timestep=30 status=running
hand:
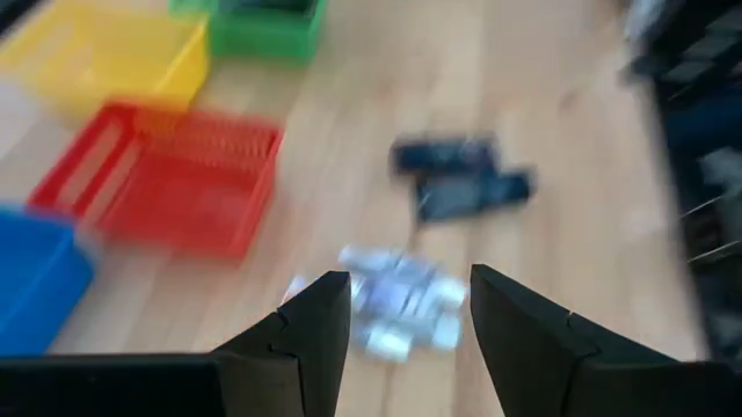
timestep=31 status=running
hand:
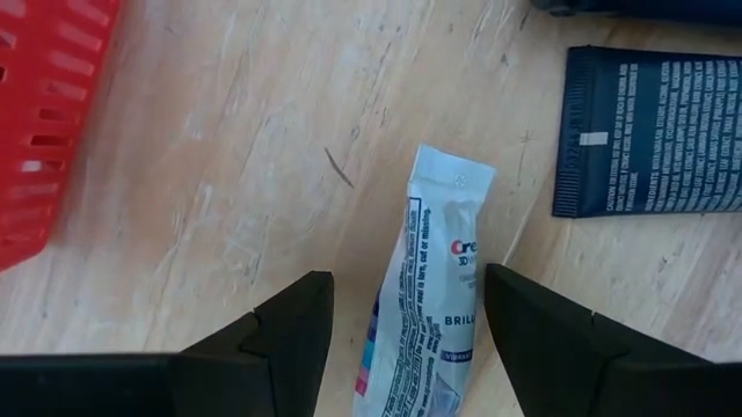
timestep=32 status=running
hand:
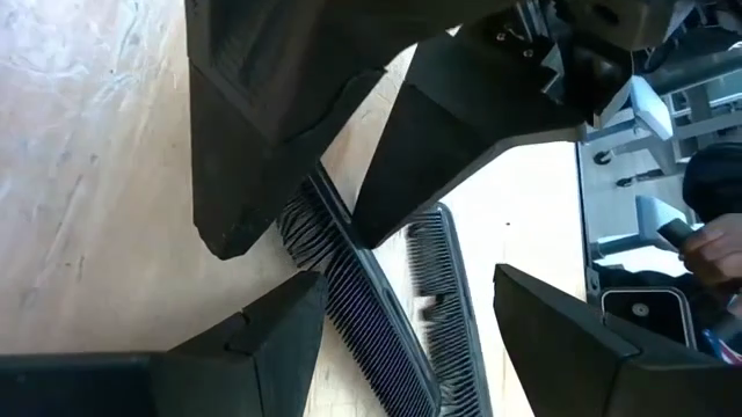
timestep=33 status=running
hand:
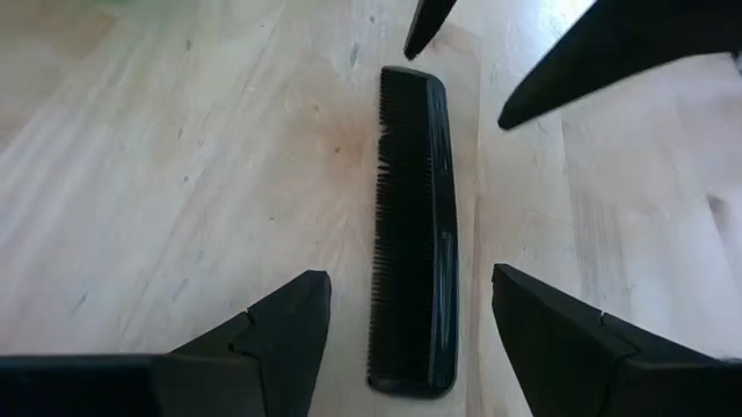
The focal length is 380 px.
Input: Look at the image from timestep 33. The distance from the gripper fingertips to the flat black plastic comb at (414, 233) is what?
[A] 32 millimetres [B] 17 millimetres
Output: [B] 17 millimetres
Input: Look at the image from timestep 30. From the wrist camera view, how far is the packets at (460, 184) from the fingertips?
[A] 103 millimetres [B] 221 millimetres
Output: [B] 221 millimetres
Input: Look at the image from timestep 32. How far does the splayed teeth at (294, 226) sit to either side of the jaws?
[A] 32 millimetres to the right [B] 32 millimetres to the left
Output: [B] 32 millimetres to the left
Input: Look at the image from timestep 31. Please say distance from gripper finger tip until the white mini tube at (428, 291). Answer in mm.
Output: 18 millimetres.
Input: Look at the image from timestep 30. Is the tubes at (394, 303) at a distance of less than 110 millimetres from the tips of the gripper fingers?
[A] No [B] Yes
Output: [A] No
